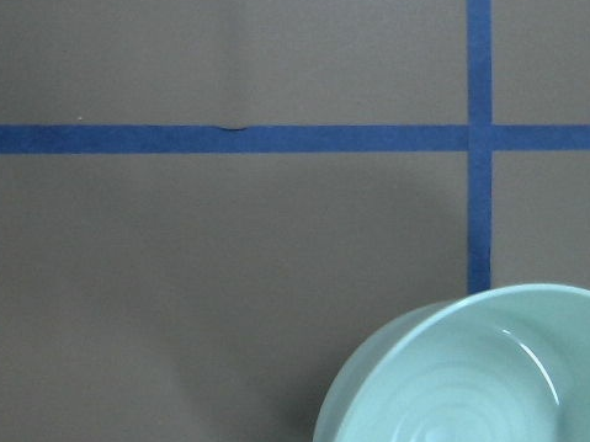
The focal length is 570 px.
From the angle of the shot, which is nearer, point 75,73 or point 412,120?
point 75,73

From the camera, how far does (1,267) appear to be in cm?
19.7

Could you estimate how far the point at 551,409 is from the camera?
217mm

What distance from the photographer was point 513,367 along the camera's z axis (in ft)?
0.703

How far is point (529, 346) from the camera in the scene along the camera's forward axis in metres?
0.213

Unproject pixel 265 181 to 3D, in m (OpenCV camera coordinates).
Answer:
(-0.011, -0.015, 0.210)

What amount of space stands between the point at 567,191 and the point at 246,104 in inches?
5.16

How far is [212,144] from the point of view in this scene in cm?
20.6

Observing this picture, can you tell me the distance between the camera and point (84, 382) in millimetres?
205

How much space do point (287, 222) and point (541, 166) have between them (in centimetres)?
10.3

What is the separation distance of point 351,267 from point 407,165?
4.4 centimetres

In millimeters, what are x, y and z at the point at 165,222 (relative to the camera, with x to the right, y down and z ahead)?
(-47, 0, 205)

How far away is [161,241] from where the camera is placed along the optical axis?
20.5 centimetres

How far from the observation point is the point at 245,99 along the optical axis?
206 mm

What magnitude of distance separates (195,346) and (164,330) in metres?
0.013

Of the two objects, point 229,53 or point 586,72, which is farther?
point 586,72

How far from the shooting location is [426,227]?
0.723ft

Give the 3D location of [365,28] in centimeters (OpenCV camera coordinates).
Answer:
(2.6, -7.1, 21.1)

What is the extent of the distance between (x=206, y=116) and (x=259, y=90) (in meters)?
0.021

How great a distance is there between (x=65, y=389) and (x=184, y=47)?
5.10 inches
